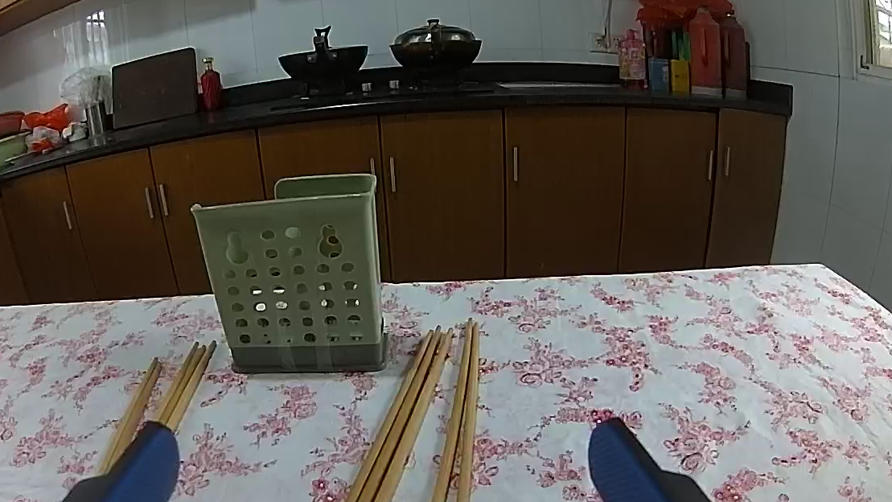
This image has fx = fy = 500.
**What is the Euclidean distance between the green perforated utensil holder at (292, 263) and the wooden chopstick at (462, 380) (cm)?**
15.1 cm

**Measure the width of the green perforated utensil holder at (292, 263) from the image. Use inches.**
5.1 in

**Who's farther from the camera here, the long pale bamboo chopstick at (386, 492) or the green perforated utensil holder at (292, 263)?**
the green perforated utensil holder

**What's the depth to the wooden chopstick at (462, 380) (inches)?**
14.2 in

